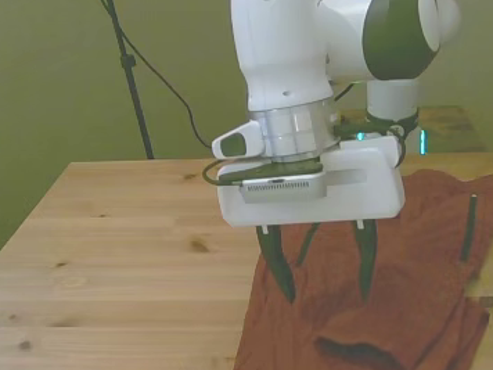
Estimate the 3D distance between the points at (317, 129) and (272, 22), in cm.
10.7
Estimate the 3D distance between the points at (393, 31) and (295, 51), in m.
0.096
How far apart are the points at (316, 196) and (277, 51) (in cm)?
15.0
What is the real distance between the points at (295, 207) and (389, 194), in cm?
10.2
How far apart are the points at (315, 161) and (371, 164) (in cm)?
5.7
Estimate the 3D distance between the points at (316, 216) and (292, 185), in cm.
4.1
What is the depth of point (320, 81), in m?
0.527
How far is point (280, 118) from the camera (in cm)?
51.7
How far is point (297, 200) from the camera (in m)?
0.569
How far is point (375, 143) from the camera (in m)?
0.535
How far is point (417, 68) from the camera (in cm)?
54.3
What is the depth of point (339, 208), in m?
0.556
